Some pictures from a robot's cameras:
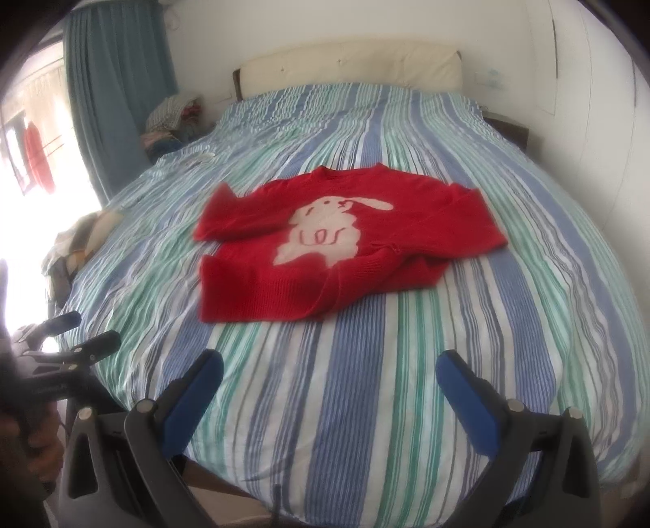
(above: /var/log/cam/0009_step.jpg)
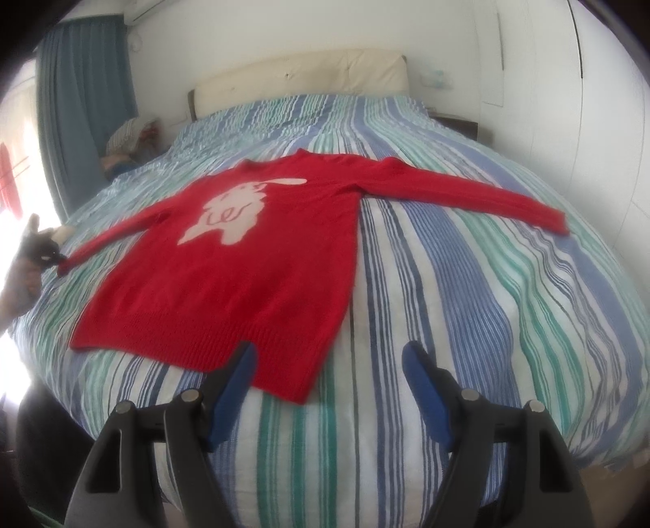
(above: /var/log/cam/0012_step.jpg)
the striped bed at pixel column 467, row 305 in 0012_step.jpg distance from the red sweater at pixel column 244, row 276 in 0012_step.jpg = 8 inches
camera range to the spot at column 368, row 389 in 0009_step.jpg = 9 inches
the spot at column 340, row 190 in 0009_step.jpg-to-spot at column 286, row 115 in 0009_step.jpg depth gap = 30 inches
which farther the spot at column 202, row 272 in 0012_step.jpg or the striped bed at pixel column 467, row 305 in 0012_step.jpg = the spot at column 202, row 272 in 0012_step.jpg
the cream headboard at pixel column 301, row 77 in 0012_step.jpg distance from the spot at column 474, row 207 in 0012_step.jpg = 65 inches
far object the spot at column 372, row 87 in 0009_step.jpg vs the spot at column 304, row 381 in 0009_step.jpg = the spot at column 372, row 87 in 0009_step.jpg
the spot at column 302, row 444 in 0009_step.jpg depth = 7 inches
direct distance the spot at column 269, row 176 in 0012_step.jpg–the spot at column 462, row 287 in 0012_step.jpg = 16 inches
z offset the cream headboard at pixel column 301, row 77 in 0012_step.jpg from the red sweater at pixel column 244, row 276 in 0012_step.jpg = 42 inches
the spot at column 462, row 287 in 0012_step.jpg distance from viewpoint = 8 inches
